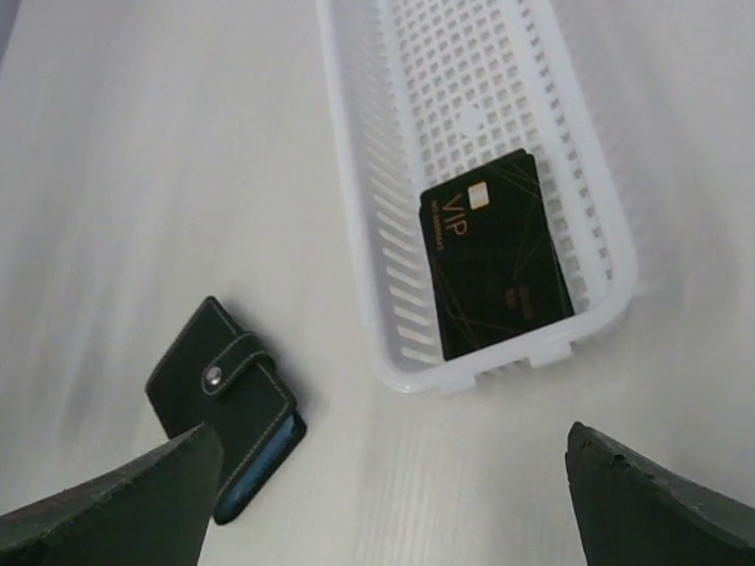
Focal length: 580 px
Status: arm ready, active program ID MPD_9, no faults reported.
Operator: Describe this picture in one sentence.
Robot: A white plastic basket with a dark card in it and a small dark wallet with a snap strap sit on a pale surface, with two black gripper fingers at the bottom edge.
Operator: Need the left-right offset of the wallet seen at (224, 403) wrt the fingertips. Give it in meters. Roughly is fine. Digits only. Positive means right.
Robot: -0.09
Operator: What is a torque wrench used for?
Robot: It is used to tighten a bolt or nut to a set torque.
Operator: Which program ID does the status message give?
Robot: MPD_9
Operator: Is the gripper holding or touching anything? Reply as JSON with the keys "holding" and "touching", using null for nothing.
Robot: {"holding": null, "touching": null}
